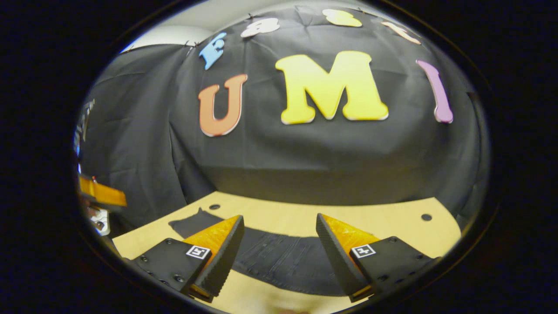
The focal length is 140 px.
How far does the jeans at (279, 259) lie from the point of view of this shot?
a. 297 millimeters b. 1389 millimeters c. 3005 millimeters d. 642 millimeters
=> a
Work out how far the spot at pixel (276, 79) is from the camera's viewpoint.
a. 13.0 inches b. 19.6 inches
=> b
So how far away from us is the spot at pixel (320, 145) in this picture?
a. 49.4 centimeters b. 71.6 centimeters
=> a
